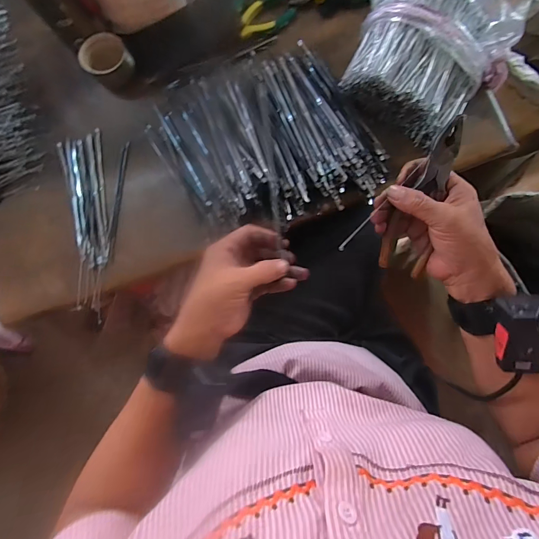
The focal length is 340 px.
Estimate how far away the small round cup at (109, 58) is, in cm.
49.6
